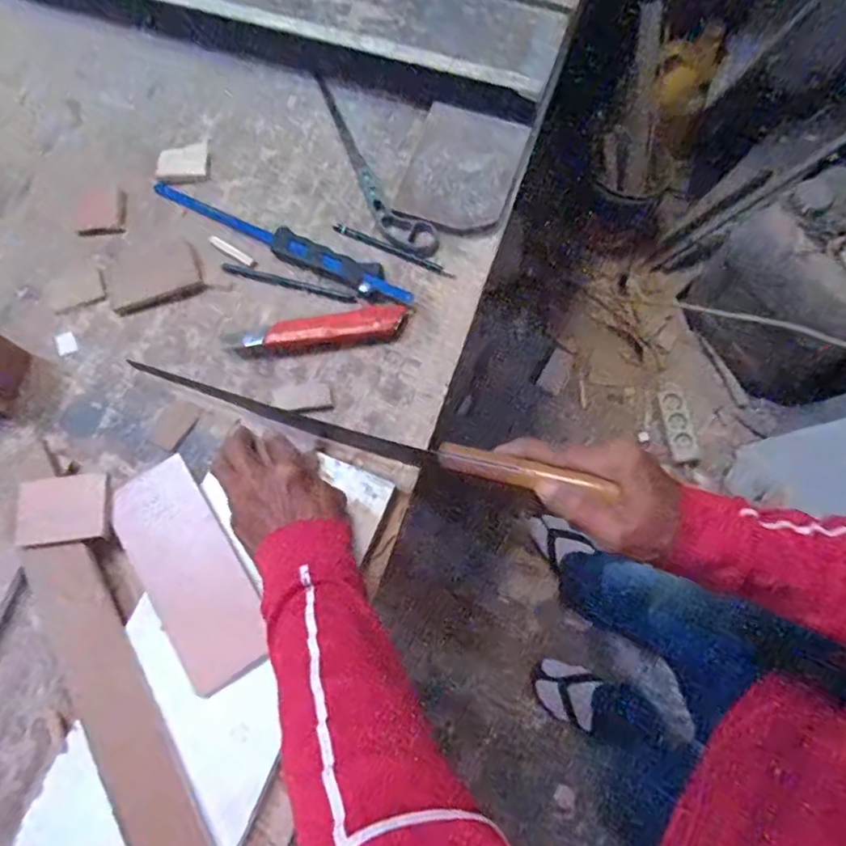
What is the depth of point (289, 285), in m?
0.550
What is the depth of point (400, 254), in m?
0.561
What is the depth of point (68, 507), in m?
0.456
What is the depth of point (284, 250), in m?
0.560
